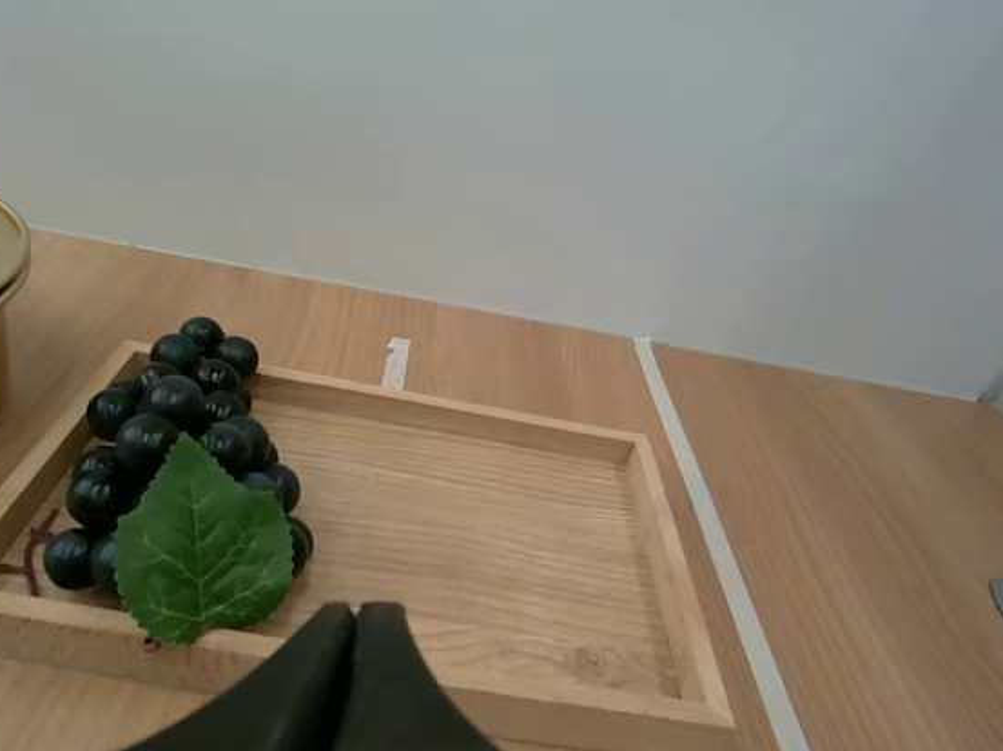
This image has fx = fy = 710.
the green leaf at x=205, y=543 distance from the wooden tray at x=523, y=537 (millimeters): 138
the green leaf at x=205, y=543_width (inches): 2
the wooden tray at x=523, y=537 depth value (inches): 12
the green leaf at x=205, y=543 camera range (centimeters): 21
